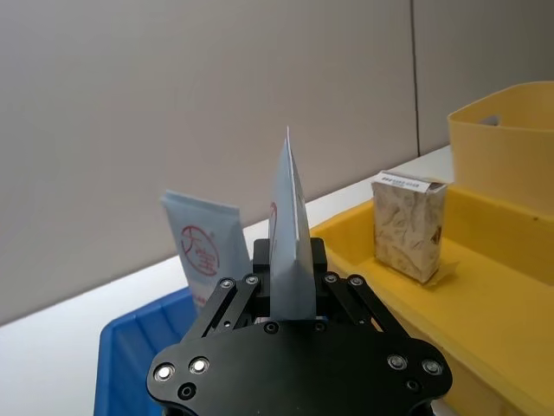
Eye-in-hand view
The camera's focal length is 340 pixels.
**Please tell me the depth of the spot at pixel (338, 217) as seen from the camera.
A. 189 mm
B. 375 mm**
B. 375 mm

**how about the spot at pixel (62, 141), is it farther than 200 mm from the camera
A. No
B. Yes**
B. Yes

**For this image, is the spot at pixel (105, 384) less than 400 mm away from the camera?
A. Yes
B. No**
A. Yes

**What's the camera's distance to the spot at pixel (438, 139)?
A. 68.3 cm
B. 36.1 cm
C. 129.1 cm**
A. 68.3 cm

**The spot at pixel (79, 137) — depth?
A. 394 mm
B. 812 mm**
A. 394 mm

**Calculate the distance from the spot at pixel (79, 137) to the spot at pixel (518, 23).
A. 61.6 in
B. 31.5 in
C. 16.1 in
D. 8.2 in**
B. 31.5 in

